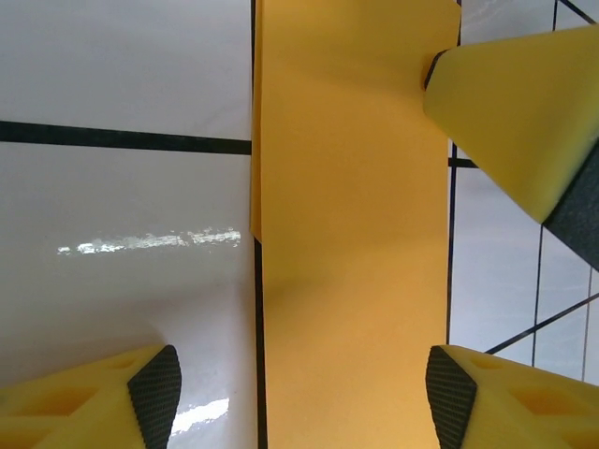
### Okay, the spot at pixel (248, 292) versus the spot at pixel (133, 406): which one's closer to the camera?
The spot at pixel (133, 406).

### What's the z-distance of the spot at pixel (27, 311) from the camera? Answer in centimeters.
7.6 cm.

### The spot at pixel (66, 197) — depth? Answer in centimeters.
7.8 cm.

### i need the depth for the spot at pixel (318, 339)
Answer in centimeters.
12.4 cm.

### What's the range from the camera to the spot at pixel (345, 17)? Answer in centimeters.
11.9 cm.

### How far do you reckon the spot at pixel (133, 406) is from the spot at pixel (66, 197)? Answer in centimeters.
4.5 cm.

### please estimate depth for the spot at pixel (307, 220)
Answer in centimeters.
11.7 cm.

